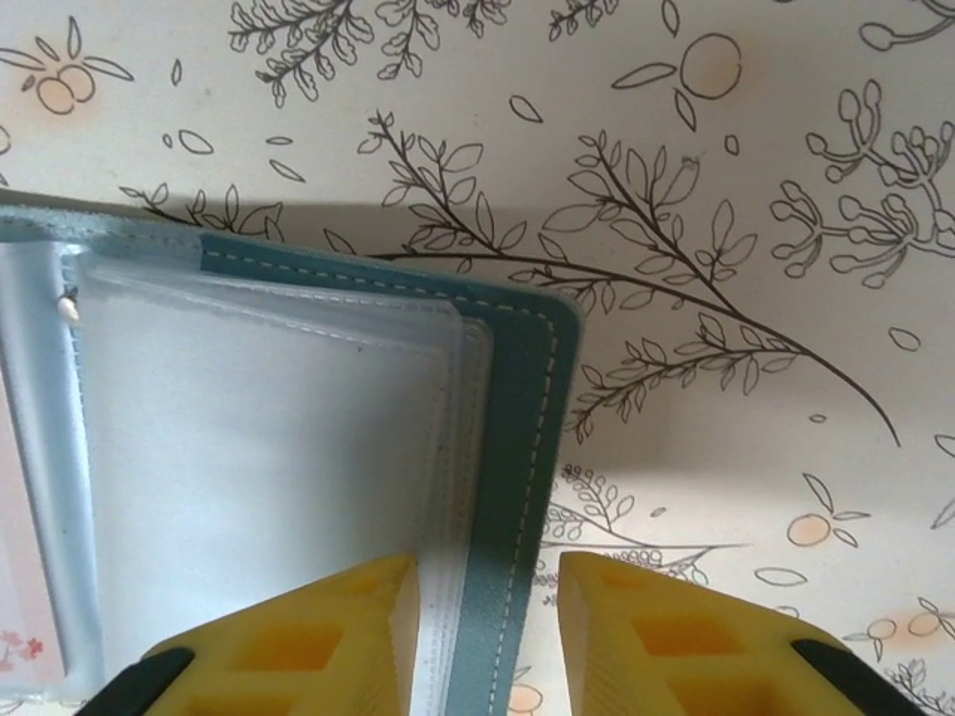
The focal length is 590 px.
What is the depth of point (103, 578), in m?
0.106
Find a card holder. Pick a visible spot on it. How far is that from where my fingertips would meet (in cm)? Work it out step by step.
Where the fingertips would meet: at (489, 579), depth ≈ 9.3 cm
Card holder: at (257, 418), depth ≈ 9.1 cm
Ahead = object depth - fingertip depth = 9.1 - 9.3 = -0.2 cm
Right of the fingertips ≈ -3.6 cm
Down from the fingertips ≈ -2.6 cm
Total distance = sqrt(ahead^2 + right^2 + down^2) = sqrt((-0.2)^2 + (-3.6)^2 + (-2.6)^2) = 4.4 cm
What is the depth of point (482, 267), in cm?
9.6
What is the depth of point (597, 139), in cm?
8.9
